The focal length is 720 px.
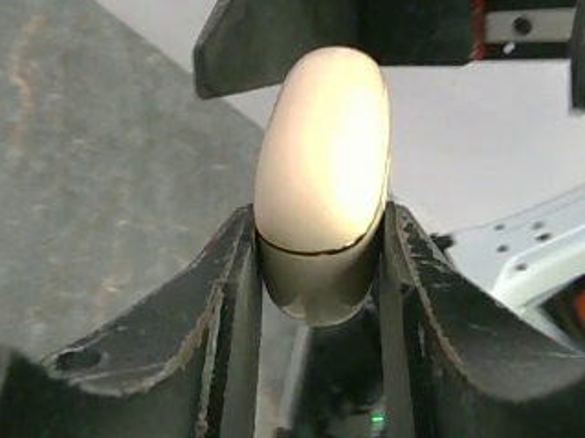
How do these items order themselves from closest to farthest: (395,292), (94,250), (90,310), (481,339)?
(481,339) → (395,292) → (90,310) → (94,250)

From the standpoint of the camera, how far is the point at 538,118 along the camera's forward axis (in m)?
0.775

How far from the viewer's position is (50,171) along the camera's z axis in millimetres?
548

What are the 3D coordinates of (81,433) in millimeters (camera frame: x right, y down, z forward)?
(-13, 13, 47)

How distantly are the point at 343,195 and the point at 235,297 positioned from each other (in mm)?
30

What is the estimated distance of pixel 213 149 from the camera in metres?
0.696

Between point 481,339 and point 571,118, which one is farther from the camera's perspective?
point 571,118

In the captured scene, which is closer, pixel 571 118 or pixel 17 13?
pixel 17 13

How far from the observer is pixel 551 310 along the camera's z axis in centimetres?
88.7

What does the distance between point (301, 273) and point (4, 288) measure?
384 millimetres

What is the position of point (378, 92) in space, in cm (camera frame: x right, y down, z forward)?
(1.6, -2.4, 13.5)

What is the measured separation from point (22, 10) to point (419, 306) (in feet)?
2.075

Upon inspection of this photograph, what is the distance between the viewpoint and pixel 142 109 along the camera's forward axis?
0.664 metres

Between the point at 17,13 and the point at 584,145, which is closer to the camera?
the point at 17,13

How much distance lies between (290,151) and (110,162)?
497 millimetres

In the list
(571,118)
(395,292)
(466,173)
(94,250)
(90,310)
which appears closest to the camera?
(395,292)

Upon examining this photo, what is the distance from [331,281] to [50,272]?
0.401 m

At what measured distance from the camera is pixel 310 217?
0.121 meters

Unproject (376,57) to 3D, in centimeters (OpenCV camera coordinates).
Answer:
(2.7, -5.2, 22.8)

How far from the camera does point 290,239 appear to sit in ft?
0.407

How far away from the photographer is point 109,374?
73mm

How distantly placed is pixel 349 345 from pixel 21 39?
377 millimetres

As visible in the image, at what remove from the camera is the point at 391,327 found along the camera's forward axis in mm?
114
